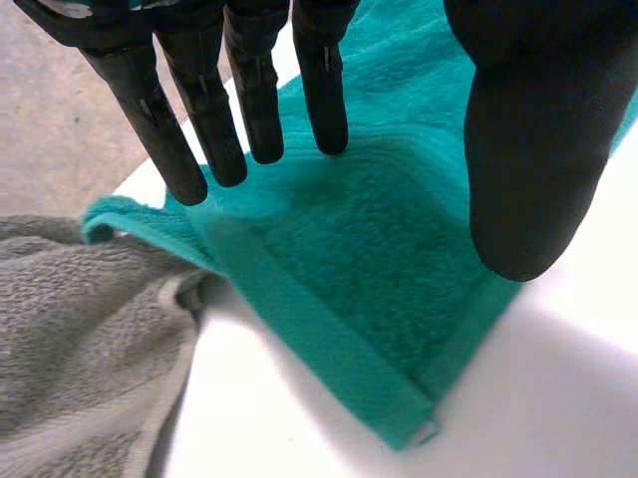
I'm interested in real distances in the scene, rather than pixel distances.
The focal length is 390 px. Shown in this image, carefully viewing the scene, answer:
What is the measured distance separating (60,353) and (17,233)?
0.411ft

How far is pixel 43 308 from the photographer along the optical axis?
179 millimetres

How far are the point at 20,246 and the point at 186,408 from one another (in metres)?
0.179

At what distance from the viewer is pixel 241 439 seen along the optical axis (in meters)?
0.137

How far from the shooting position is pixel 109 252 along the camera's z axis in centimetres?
19.9

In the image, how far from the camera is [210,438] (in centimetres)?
14.4

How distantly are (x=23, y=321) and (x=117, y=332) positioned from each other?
0.128 feet

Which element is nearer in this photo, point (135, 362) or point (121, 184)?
point (135, 362)

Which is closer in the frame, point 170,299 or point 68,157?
point 170,299

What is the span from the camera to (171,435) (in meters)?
0.155

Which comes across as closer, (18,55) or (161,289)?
(161,289)

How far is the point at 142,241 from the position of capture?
8.11 inches

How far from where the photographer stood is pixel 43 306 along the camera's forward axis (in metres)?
0.179

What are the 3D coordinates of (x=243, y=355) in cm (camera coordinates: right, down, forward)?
(-3.2, 4.8, 16.5)

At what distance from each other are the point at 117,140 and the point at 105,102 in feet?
0.179

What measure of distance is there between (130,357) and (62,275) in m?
0.050

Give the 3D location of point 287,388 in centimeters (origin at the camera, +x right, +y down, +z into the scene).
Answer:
(-1.2, 5.4, 14.3)

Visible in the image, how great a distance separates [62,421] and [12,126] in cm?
48.5

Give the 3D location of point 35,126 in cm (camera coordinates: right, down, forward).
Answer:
(-38.0, -15.4, 51.8)

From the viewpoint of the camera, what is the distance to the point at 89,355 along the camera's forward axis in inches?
7.54

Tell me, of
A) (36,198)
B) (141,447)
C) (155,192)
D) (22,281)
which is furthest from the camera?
(36,198)

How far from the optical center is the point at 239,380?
0.157 metres

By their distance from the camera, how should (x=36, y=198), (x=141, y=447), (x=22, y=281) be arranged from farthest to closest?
(x=36, y=198), (x=22, y=281), (x=141, y=447)
